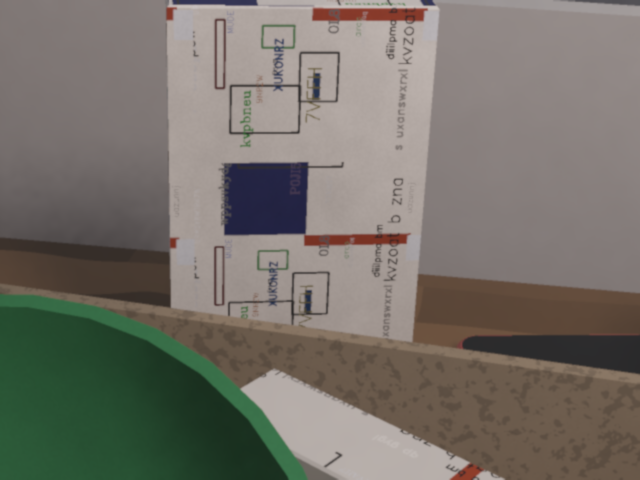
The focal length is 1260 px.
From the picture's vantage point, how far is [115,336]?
244mm

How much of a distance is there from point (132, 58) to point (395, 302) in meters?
0.306

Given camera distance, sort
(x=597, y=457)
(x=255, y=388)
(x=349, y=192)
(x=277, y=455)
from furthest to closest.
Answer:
(x=349, y=192) > (x=597, y=457) > (x=255, y=388) > (x=277, y=455)

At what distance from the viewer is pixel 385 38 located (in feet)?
1.289

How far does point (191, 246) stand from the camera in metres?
0.417

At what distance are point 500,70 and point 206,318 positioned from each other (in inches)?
12.46

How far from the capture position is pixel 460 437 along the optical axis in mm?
396

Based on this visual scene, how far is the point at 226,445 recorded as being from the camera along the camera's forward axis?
23.4 cm

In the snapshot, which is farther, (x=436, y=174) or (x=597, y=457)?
(x=436, y=174)

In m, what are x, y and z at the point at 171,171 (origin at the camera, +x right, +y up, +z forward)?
(-0.048, 0.022, 0.404)

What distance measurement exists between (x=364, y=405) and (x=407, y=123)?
0.091 metres

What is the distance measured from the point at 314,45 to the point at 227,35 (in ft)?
0.089

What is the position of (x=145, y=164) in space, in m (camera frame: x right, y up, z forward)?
(-0.099, 0.043, 0.712)

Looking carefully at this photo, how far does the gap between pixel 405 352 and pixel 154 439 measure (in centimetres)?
15.0

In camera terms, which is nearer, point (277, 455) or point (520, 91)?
point (277, 455)

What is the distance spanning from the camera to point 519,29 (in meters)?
0.654

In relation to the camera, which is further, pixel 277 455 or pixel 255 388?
pixel 255 388

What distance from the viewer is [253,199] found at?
0.412 metres

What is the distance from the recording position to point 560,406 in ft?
1.259

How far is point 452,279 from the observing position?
1.942 ft

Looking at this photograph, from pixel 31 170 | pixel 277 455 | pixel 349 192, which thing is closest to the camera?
pixel 277 455

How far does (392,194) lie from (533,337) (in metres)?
0.142

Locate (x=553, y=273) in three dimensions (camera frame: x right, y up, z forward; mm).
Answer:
(132, -19, 712)
